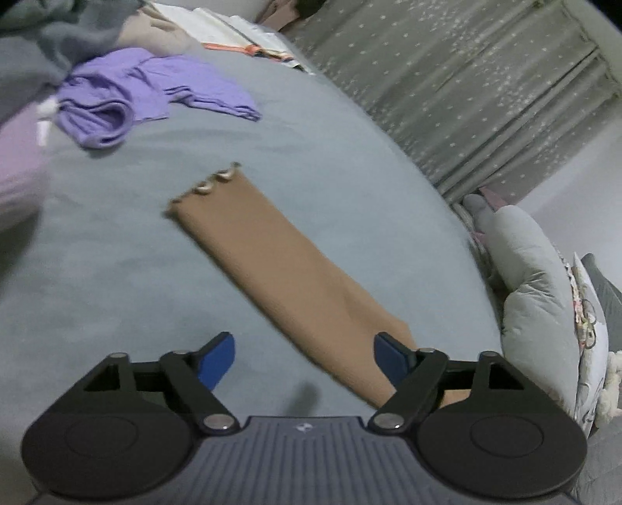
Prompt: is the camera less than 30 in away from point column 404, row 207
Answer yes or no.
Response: yes

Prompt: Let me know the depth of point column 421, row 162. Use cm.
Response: 205.3 cm

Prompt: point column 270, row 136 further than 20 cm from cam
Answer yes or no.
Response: yes

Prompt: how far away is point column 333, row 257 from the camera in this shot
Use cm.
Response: 29.3 cm

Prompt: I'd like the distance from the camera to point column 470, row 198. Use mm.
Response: 2016 mm

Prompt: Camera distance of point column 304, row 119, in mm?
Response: 510 mm

